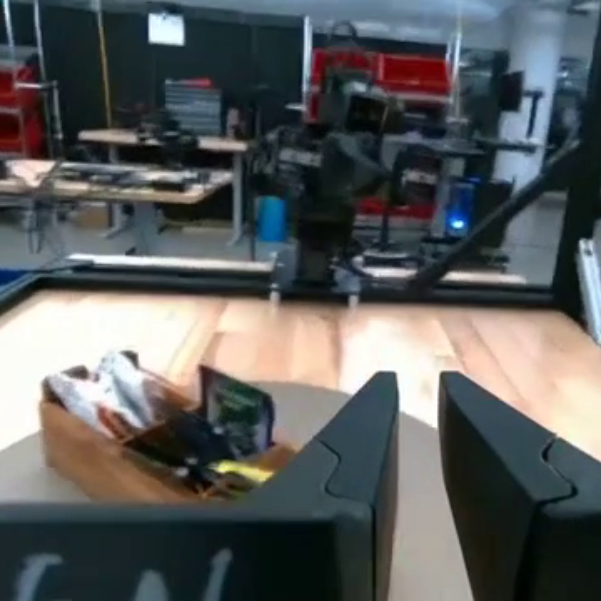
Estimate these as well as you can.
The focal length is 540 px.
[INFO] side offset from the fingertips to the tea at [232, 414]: Left: 4 inches.
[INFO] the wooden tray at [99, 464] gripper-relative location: Left: 7 inches, down: 6 inches, forward: 7 inches.
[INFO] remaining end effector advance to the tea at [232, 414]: 8 inches.
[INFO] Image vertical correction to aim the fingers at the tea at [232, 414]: Down.
